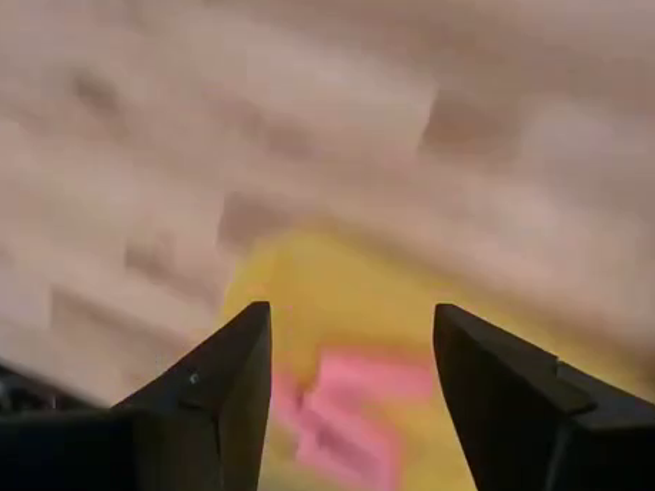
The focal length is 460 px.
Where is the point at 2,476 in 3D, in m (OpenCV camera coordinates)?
(-0.026, 0.018, 0.036)

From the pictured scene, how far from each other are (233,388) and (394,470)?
0.301 metres

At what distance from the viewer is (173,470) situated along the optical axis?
0.152 ft

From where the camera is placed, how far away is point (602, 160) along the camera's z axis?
243 mm

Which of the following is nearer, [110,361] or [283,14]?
[283,14]

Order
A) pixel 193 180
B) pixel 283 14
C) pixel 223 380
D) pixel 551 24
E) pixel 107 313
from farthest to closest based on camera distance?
pixel 107 313, pixel 193 180, pixel 283 14, pixel 551 24, pixel 223 380

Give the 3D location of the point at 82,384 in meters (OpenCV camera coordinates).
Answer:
(-0.209, 0.118, 0.390)

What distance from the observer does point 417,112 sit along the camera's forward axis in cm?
25.5

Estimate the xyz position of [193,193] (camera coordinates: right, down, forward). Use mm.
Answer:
(-88, -34, 302)

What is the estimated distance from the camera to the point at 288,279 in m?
0.308

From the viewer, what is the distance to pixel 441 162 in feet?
0.857

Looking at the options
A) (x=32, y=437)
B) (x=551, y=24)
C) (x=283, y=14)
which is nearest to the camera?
(x=32, y=437)

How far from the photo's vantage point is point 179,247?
1.049 ft

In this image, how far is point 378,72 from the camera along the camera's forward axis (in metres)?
0.252

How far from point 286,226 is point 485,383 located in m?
0.224

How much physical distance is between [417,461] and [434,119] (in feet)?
0.774

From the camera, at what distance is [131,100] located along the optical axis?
0.949 feet

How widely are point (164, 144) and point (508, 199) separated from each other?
21.2 cm

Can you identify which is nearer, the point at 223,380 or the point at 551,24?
the point at 223,380

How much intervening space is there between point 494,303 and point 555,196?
7.3cm

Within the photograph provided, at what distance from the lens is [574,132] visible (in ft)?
0.790

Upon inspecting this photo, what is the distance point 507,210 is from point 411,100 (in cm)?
8.2

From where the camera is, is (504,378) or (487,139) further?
(487,139)
